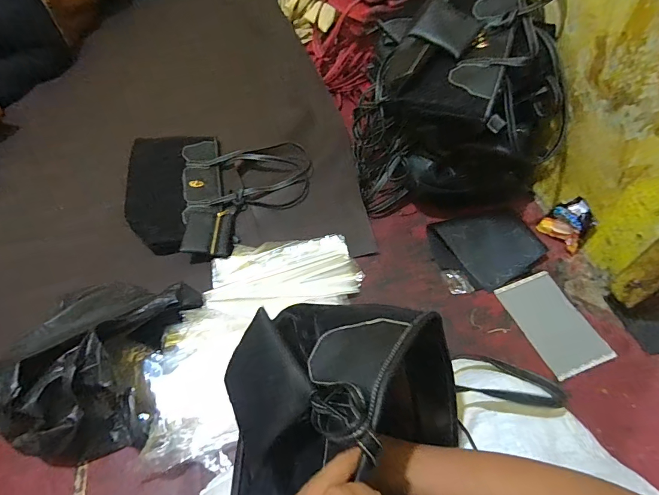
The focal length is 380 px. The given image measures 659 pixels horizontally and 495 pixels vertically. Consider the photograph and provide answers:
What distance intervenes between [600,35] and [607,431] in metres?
0.729

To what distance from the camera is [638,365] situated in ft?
2.410

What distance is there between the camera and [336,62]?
135.1 cm

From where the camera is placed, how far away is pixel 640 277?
0.715m

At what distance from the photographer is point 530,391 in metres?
0.511

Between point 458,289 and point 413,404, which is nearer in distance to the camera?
point 413,404

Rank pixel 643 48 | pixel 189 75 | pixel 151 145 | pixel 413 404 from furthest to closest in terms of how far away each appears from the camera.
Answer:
1. pixel 189 75
2. pixel 151 145
3. pixel 643 48
4. pixel 413 404

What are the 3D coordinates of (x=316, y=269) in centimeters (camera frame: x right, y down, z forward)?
(-2.9, 5.0, 86.7)

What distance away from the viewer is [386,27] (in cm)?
94.1

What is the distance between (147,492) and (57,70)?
5.179ft

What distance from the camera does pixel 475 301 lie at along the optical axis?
810mm

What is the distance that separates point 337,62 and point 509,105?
780 millimetres

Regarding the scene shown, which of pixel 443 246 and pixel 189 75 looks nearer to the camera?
pixel 443 246

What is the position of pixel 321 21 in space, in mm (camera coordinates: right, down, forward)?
(-30, -791, 1327)

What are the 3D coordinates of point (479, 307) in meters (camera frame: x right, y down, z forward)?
(0.317, 0.126, 0.801)

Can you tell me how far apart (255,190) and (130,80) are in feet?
3.047

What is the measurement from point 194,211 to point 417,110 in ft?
1.924

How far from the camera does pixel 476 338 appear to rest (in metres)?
0.776

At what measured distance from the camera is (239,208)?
3.178 ft

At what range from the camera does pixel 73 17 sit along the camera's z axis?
1.503 m

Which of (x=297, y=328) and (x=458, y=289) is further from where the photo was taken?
(x=458, y=289)

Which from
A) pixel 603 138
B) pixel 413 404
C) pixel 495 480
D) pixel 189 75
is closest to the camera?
pixel 495 480

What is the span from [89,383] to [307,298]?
1.324ft
